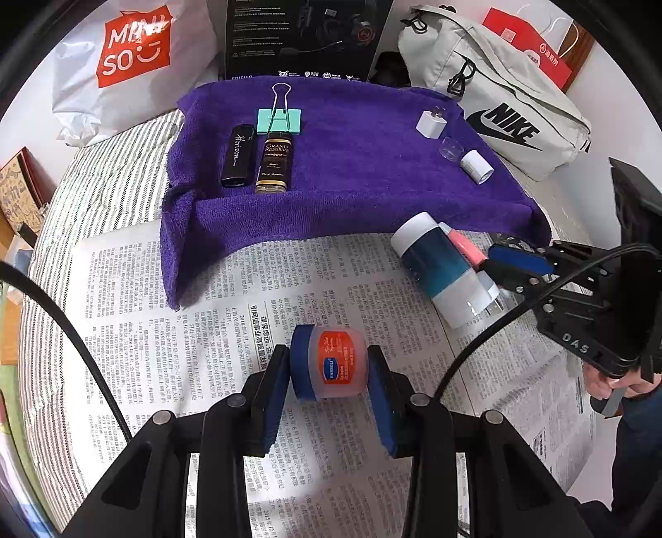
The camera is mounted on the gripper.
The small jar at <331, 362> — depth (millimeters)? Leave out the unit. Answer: 107
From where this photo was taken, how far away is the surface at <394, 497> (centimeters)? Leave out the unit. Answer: 10.6
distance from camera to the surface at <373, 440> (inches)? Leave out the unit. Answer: 4.8
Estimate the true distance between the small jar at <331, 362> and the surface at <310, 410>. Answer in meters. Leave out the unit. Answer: 0.041
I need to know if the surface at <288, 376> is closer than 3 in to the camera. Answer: No
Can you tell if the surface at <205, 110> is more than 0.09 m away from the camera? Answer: Yes
